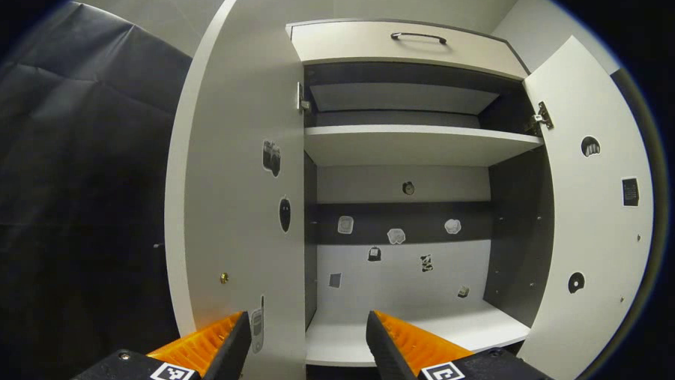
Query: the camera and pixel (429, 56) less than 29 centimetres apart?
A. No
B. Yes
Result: A
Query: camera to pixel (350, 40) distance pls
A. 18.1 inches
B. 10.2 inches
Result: A
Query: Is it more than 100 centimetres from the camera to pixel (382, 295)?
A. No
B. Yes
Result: A
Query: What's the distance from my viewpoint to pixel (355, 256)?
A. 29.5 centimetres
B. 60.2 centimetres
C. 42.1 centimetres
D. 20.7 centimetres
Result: B
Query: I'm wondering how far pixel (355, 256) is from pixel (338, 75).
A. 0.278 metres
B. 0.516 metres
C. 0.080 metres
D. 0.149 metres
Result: B
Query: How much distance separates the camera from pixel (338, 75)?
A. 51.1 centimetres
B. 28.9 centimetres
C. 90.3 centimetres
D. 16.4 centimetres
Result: A
